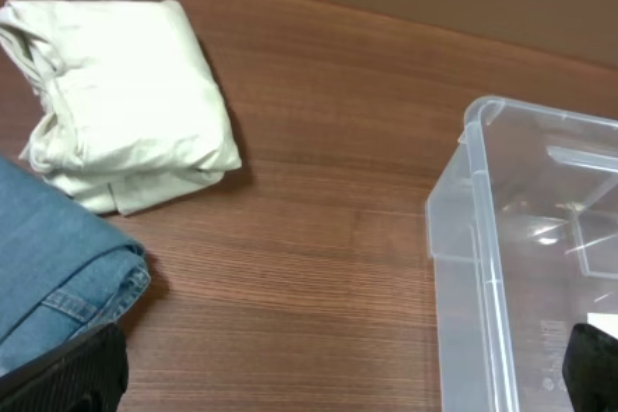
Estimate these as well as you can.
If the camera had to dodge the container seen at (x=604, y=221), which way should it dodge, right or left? Left.
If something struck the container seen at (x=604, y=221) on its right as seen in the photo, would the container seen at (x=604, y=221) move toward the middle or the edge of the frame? The middle.
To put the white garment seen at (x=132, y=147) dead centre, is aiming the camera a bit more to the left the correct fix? Yes.
